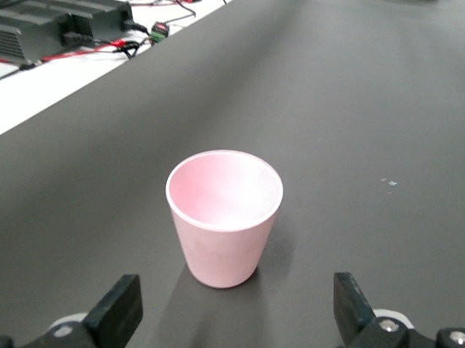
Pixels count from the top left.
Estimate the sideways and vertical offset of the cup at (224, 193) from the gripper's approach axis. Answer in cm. 1.7 centimeters to the left / 3.7 centimeters up
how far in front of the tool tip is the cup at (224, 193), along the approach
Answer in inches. About 3.7 inches
